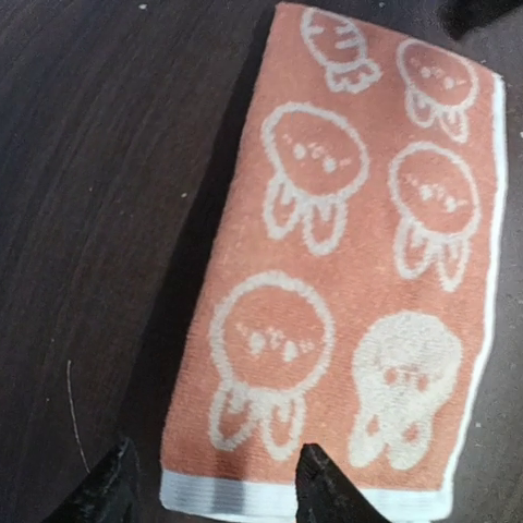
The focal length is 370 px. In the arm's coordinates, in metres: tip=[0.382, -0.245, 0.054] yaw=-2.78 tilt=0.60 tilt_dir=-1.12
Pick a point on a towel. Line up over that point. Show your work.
Towel: at (342, 324)
Going straight down, the gripper lands at: (221, 435)
Error right in the image ≈ 0.045 m
Error up in the image ≈ 0.041 m
Image right, in the arm's axes = (cos(yaw), sin(yaw)) = (cos(-2.78), sin(-2.78)) = (-0.935, -0.354)
Image up, in the arm's axes = (-sin(yaw), cos(yaw)) = (0.354, -0.935)
Move = error right × image right + error up × image up = 0.045 × (-0.935, -0.354) + 0.041 × (0.354, -0.935) = (-0.028, -0.054) m
Target = tip + move = (0.382, -0.245) + (-0.028, -0.054) = (0.354, -0.299) m
Distance to move = √((-0.028)² + (-0.054)²) = 0.061 m
Already lined up (within 0.02 m)? 0.061 ≥ 0.02, so no
